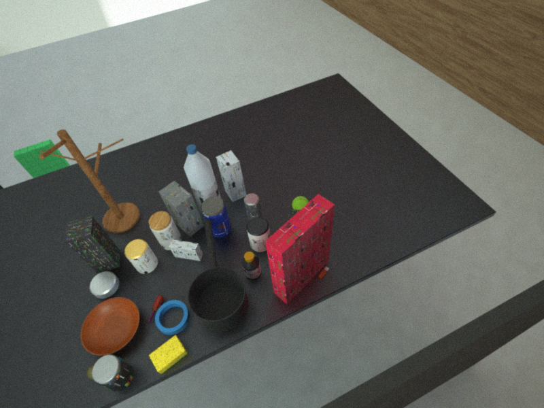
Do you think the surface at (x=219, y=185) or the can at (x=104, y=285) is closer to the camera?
can at (x=104, y=285)

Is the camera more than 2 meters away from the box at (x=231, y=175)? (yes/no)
No.

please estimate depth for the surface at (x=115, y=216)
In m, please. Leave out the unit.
1.32

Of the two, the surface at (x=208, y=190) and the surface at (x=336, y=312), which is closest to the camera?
surface at (x=208, y=190)

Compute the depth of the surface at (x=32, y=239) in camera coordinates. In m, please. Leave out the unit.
1.30

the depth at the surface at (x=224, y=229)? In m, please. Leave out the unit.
1.21

